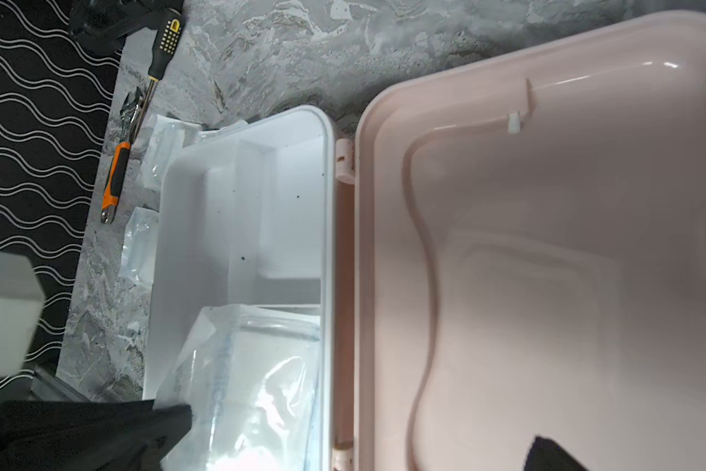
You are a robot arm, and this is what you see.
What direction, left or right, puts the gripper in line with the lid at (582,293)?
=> right
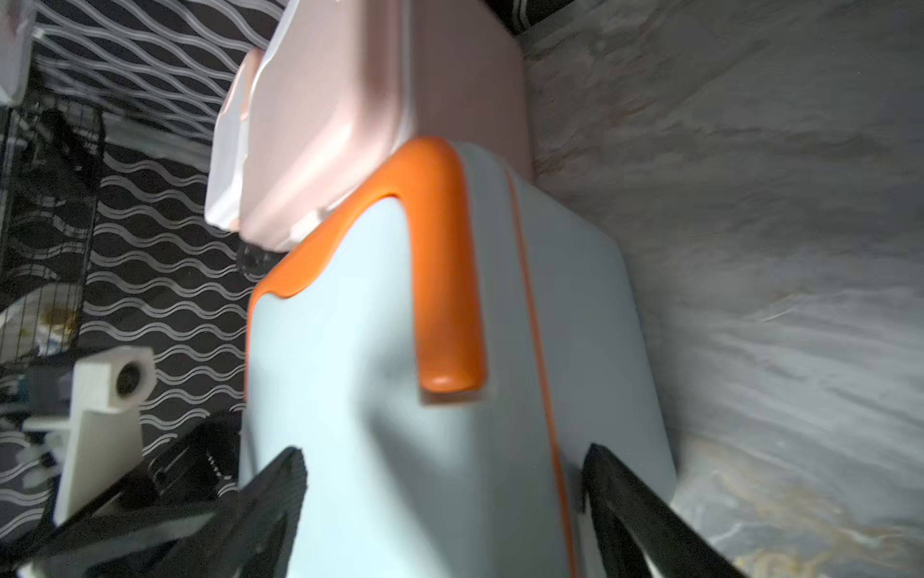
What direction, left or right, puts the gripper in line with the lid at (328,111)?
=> left
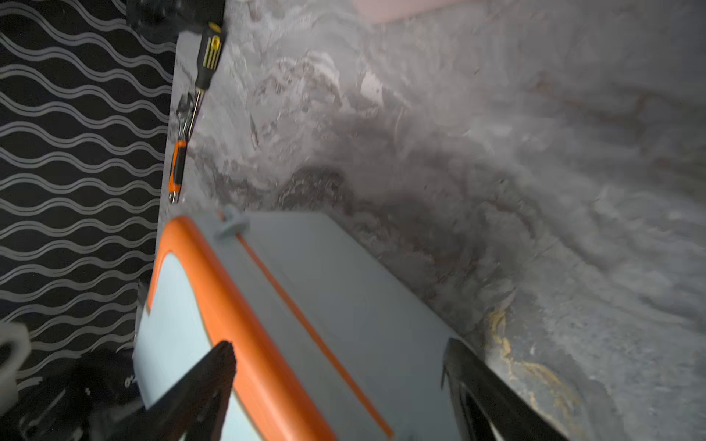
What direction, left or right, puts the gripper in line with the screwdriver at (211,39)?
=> left
